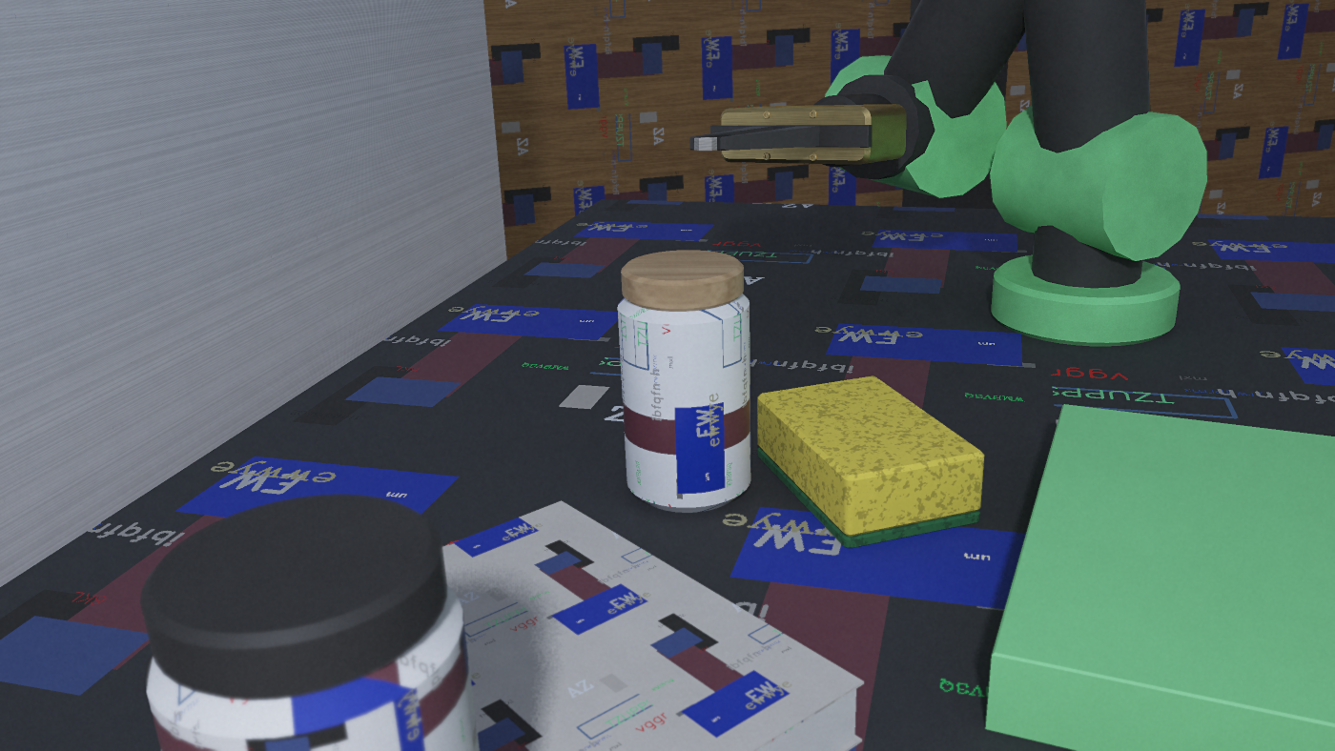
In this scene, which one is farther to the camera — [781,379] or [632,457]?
[781,379]

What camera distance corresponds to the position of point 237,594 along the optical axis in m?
0.216

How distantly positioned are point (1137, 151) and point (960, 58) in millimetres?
135

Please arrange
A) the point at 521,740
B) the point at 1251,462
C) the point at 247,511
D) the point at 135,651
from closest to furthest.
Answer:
1. the point at 247,511
2. the point at 521,740
3. the point at 135,651
4. the point at 1251,462

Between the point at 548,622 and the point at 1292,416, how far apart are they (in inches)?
18.38

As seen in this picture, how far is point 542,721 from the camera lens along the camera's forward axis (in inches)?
14.44

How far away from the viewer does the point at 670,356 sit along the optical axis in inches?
20.41

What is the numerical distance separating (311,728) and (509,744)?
0.160m

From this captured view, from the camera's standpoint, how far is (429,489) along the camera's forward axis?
1.931 ft

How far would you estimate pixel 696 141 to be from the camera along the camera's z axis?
0.627 m

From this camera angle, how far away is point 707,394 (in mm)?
526

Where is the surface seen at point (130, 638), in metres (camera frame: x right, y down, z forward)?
(-0.228, 0.112, 0.467)

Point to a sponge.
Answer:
(869, 460)

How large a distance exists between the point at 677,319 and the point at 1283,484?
281 millimetres

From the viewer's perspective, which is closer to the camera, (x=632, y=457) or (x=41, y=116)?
(x=632, y=457)

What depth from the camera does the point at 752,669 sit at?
0.389m

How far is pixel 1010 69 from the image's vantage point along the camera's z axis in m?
3.077

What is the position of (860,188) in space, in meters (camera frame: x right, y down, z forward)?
(0.541, -0.525, 3.083)
